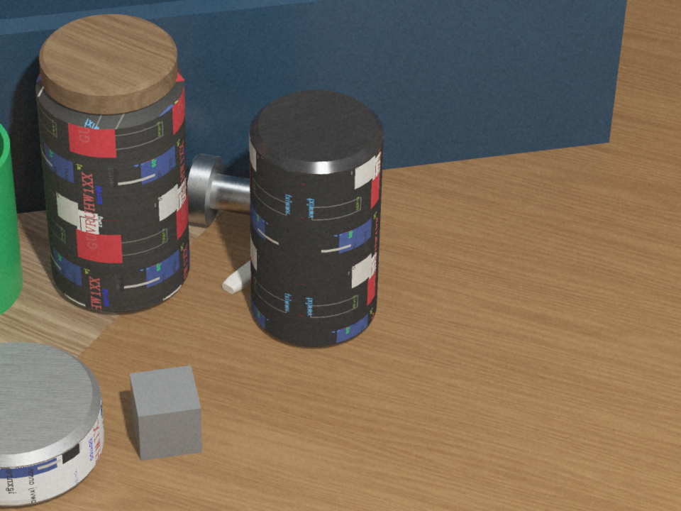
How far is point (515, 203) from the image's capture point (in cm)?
123.8

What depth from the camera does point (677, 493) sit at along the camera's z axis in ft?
3.525

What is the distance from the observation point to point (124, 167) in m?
1.093

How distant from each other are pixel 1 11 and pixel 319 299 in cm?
35.7

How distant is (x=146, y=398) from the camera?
1.073 meters

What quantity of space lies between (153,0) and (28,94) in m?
0.221

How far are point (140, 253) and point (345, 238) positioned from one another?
11.0cm

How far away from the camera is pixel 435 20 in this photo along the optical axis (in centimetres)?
119.7

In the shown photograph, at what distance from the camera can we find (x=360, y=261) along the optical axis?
111.5 cm

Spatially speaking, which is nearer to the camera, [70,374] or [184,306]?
[70,374]

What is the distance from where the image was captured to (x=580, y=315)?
1169mm

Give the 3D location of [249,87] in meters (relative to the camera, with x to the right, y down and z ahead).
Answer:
(-0.049, -0.091, 1.200)

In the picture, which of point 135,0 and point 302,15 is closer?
point 302,15

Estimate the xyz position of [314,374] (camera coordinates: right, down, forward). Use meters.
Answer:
(-0.013, 0.061, 1.132)

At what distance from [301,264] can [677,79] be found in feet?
1.093

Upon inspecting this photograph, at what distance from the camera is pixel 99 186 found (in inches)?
43.31

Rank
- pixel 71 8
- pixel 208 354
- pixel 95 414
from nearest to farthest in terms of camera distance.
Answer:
pixel 95 414, pixel 208 354, pixel 71 8
